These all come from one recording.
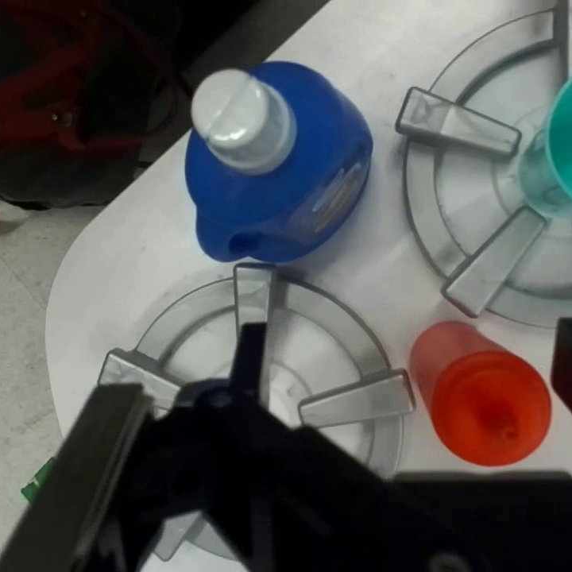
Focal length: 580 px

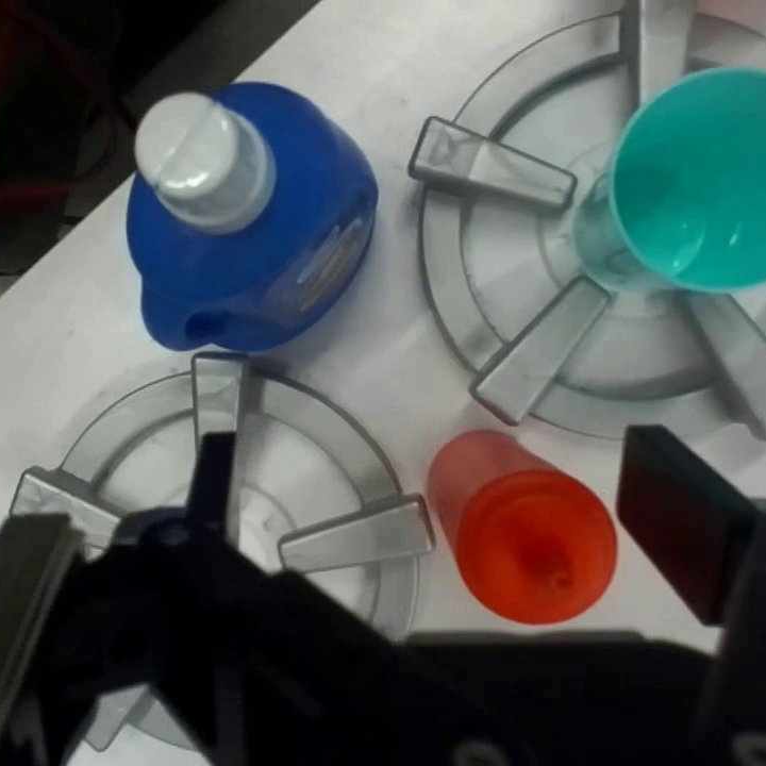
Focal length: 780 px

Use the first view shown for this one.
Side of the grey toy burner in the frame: right.
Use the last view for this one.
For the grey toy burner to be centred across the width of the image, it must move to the left.
